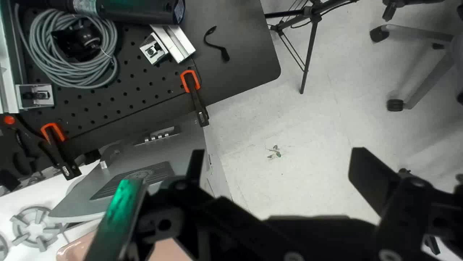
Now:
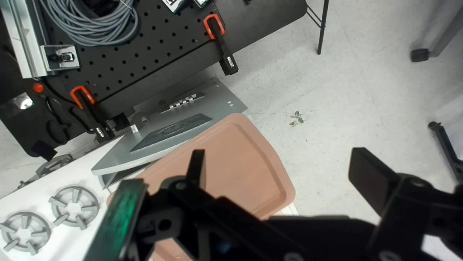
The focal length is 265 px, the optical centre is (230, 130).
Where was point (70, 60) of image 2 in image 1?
[45, 98]
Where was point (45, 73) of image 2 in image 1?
[16, 110]
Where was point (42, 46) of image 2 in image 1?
[18, 85]
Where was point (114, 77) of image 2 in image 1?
[87, 117]
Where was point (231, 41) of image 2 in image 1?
[206, 95]
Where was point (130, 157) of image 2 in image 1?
[87, 209]
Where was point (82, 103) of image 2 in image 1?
[51, 140]
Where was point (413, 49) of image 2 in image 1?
[390, 99]
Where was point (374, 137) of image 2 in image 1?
[347, 177]
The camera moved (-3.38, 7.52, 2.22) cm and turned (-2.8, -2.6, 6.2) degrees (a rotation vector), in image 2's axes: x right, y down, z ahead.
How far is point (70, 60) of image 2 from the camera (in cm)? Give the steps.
Same point in image 1: (45, 98)
Lens distortion: small
With the camera's turn undone = (45, 98) rotated by (2.8, 2.6, -6.2) degrees = (58, 105)
Shift in y = 105 - 60 = 45 px
Pixels from centre = 105 - 130 = -25 px
Depth = (focal length * move down - pixels from centre * move ahead) / shift = (265 * 7.52 - (-25) * 2.22) / 45 = (1992.8 - (-55.5)) / 45 = 2048.3 / 45 = 45.5 cm
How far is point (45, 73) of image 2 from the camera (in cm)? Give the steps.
Same point in image 1: (16, 110)
Lens distortion: small
With the camera's turn undone = (16, 110) rotated by (2.8, 2.6, -6.2) degrees = (33, 120)
Shift in y = 120 - 73 = 47 px
Pixels from centre = 120 - 130 = -10 px
Depth = (focal length * move down - pixels from centre * move ahead) / shift = (265 * 7.52 - (-10) * 2.22) / 47 = (1992.8 - (-22.2)) / 47 = 2015 / 47 = 42.9 cm
